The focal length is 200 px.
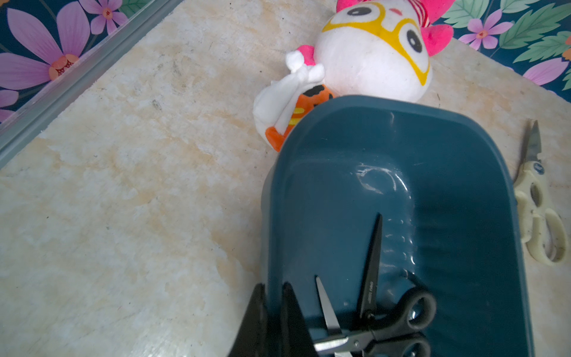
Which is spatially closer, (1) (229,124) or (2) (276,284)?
(2) (276,284)

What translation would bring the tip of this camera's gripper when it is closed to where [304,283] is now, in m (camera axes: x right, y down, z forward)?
(0.020, 0.018, 0.045)

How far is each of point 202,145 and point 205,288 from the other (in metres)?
0.125

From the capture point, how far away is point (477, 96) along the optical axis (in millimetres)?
296

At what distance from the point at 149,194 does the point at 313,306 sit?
164mm

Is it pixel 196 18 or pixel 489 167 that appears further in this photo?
pixel 196 18

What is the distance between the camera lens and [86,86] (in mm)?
206

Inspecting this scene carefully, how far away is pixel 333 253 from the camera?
0.147 metres

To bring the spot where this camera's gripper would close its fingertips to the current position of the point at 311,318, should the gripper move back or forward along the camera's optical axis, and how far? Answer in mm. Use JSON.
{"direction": "forward", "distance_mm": 42}

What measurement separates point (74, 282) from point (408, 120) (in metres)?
0.259

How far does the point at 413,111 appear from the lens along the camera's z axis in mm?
106

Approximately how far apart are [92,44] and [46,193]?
0.695 feet

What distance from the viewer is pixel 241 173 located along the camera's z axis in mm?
203

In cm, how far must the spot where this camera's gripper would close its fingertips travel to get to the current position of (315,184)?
7.8

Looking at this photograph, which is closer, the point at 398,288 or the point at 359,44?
the point at 398,288

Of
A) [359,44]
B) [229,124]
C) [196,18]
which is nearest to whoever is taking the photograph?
[359,44]

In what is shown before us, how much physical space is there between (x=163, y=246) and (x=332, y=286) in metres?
0.142

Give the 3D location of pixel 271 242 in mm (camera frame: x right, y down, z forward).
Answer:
(-2, 23, 77)

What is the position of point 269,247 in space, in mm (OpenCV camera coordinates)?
(-2, 24, 77)

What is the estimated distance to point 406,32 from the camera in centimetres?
18.0

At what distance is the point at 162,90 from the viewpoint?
0.713 ft

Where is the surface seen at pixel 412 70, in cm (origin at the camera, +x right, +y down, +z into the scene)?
(12.4, -9.2, 18.0)

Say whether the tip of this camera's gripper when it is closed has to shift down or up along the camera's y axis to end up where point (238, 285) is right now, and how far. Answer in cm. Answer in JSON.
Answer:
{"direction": "down", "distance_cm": 3.5}

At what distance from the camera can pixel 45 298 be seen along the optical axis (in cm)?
15.0

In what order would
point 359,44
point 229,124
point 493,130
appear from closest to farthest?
point 359,44
point 229,124
point 493,130

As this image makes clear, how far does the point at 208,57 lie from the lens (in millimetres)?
239
